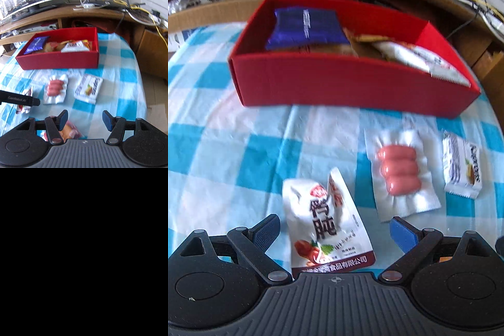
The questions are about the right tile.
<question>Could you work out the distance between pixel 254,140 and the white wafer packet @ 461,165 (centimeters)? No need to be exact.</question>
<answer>23 cm</answer>
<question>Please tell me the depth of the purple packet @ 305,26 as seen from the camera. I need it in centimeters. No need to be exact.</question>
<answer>15 cm</answer>
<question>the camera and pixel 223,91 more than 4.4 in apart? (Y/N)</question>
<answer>Y</answer>
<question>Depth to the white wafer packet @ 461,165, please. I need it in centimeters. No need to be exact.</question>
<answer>19 cm</answer>
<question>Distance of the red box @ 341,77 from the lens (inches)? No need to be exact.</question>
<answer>7 in</answer>
